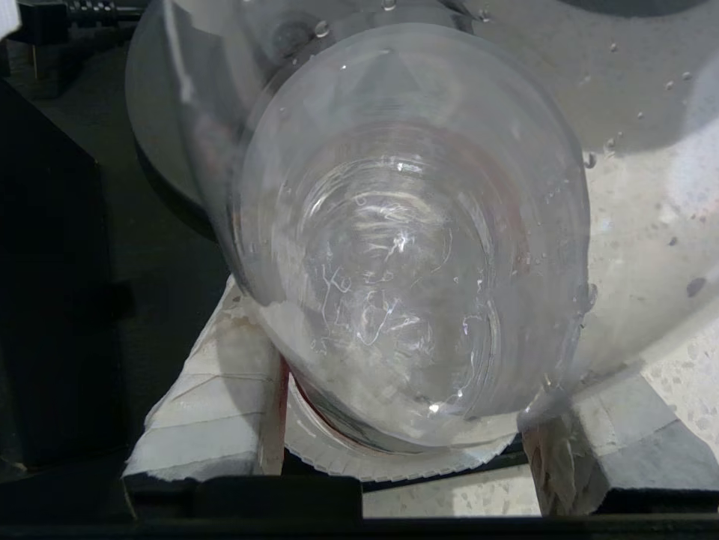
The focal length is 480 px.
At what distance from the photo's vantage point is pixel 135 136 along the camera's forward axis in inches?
7.58

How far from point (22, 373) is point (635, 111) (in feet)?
0.83

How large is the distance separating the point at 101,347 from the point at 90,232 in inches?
1.79

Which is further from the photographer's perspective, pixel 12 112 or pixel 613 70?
pixel 613 70

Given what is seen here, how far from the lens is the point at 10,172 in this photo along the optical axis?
0.15m

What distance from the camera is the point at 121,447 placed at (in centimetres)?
18.1

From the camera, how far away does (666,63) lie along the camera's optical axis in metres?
0.22

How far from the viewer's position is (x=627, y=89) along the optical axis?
0.714 feet

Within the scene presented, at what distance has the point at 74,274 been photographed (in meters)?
0.17

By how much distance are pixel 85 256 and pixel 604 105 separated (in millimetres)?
226

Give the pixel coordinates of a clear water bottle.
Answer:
[395,247]

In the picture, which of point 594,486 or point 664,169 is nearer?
point 594,486

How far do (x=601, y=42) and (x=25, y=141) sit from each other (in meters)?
0.24

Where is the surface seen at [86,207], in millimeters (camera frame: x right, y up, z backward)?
(-108, 25, -191)

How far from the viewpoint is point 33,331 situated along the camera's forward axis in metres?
0.14

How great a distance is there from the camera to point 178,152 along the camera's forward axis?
19.1 cm

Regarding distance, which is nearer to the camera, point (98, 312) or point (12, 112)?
point (12, 112)

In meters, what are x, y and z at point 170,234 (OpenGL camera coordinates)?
(-0.078, 0.015, -0.200)
